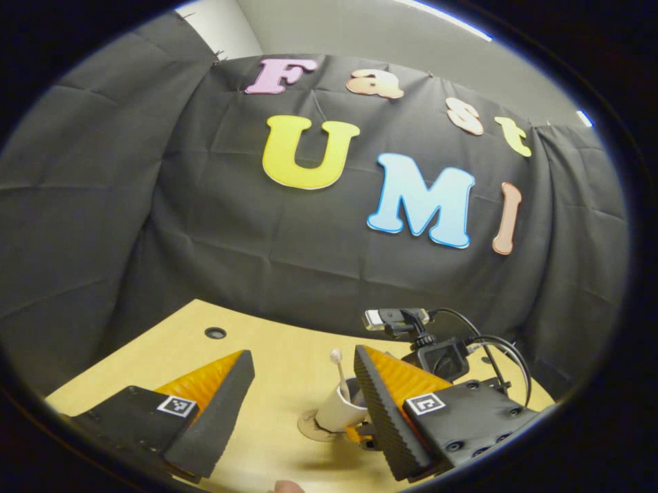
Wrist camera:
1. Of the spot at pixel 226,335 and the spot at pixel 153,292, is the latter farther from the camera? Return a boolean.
True
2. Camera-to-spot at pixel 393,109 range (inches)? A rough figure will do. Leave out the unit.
29
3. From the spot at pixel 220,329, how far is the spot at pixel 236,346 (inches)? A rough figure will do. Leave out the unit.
4
